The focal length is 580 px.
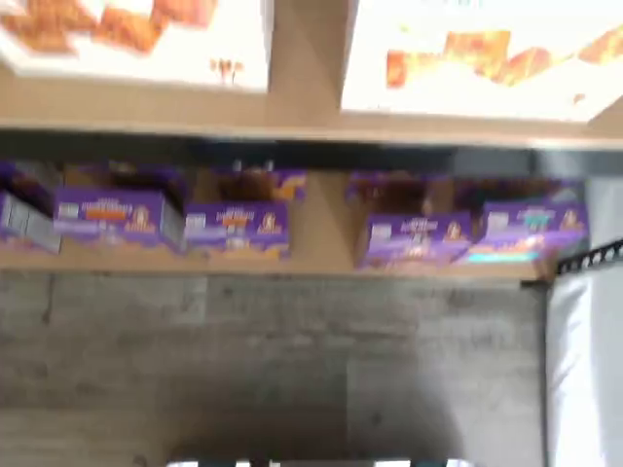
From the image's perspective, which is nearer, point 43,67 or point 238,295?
point 43,67

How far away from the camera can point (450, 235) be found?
2.580 feet

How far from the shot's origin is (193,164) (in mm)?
377

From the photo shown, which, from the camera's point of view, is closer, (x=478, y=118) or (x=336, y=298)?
(x=478, y=118)

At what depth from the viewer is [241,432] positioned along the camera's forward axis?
99.6 centimetres

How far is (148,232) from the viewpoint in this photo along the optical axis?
2.529ft

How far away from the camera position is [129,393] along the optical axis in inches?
39.42

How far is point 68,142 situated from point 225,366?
0.714m

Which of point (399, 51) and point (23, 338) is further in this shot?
point (23, 338)

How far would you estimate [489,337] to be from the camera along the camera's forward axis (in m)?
1.032

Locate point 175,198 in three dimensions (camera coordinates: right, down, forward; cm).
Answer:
(-22.5, -7.0, 91.6)

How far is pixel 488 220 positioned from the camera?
805 millimetres

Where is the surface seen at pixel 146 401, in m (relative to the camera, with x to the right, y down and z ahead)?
(-0.294, 0.266, 1.000)

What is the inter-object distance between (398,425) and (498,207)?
425 millimetres

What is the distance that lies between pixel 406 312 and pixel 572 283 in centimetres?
28.4

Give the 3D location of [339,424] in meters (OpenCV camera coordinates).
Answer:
(0.033, 0.307, 1.002)

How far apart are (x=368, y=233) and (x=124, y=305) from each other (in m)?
0.486

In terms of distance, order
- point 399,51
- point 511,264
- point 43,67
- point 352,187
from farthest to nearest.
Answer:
1. point 511,264
2. point 352,187
3. point 43,67
4. point 399,51

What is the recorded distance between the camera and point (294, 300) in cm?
103.5

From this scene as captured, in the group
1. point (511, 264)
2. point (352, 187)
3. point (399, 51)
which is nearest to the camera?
point (399, 51)

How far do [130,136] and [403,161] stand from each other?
167mm

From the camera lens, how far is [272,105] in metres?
0.329

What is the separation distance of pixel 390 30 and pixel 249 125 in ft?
0.352
